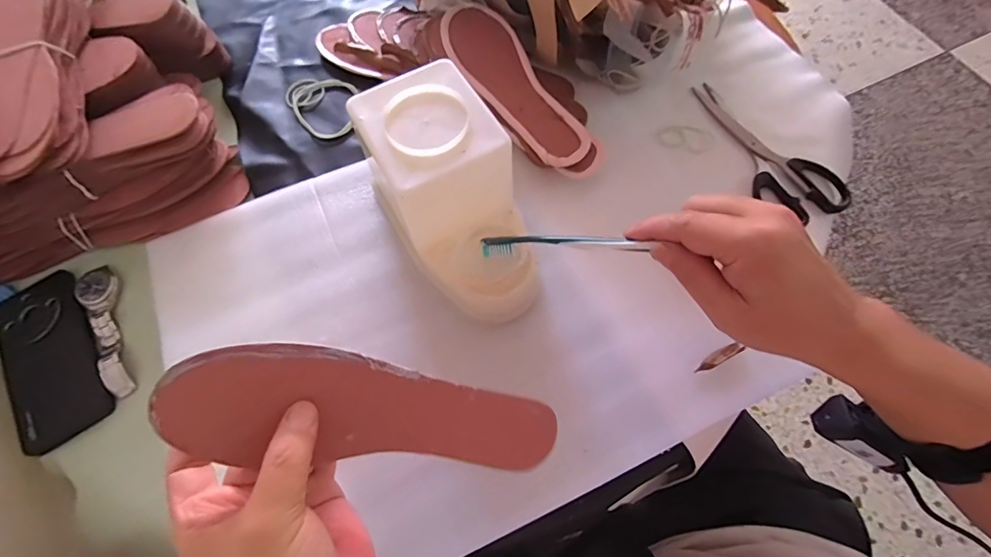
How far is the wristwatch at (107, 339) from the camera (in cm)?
42.9
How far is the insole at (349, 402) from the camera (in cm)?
27.0
